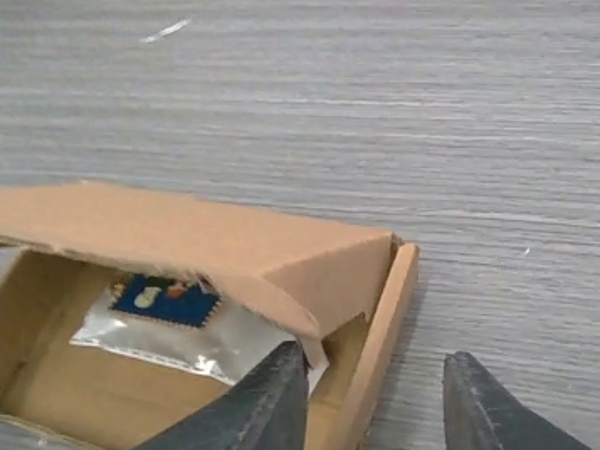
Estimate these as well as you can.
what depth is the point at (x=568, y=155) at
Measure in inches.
9.0 in
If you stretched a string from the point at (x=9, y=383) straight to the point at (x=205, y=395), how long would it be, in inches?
2.8 in
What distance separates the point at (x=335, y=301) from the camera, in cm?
17.0 cm
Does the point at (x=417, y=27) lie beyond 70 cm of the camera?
no
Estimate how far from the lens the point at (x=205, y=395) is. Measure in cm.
21.3 cm
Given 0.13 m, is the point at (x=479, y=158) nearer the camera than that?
no
